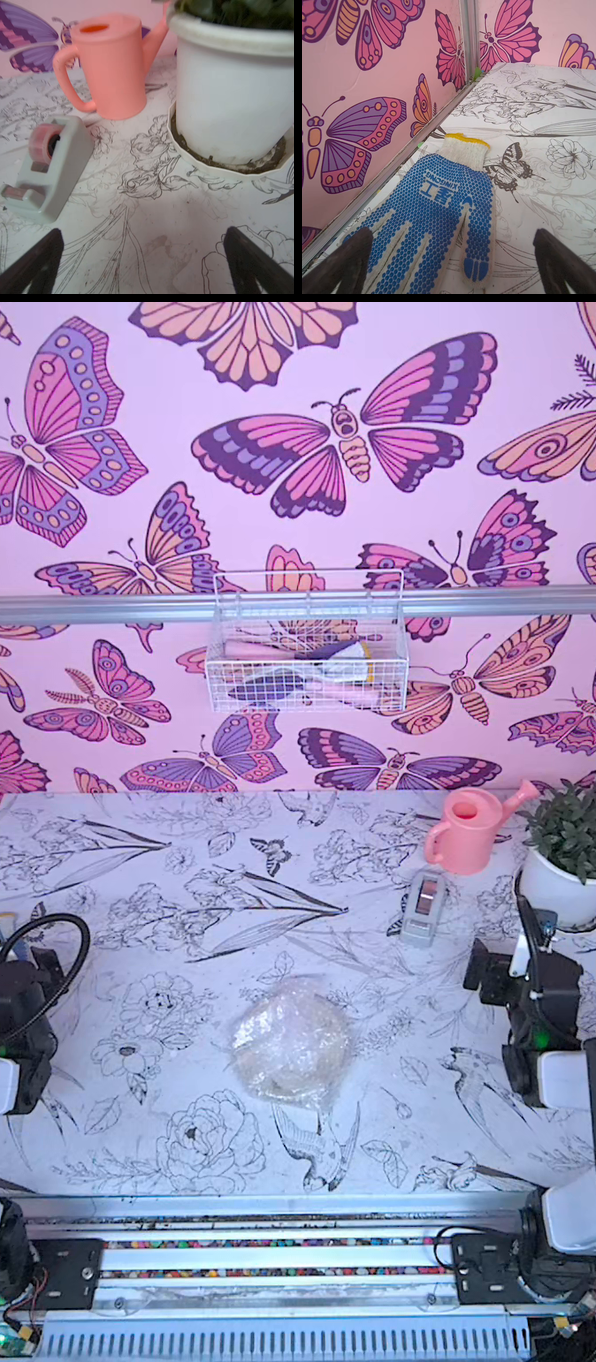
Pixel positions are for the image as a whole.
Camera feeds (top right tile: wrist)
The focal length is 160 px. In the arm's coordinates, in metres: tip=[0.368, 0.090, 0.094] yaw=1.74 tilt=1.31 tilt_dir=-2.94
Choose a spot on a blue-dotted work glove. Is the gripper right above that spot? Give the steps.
Blue-dotted work glove: at (430, 203)
Where the gripper would land: (466, 274)
Error right in the picture ≈ -0.040 m
Error up in the picture ≈ 0.065 m
Picture right, in the arm's axes = (cos(yaw), sin(yaw)) = (cos(1.74), sin(1.74)) = (-0.168, 0.986)
Picture up, in the arm's axes = (-sin(yaw), cos(yaw)) = (-0.986, -0.168)
Move = error right × picture right + error up × picture up = -0.040 × (-0.168, 0.986) + 0.065 × (-0.986, -0.168) = (-0.057, -0.050) m
New position = tip + move = (0.368, 0.090) + (-0.057, -0.050) = (0.311, 0.040) m
Length of the move = √((-0.057)² + (-0.050)²) = 0.076 m
Lined up (within 0.02 m)? 0.076 ≥ 0.02, so no
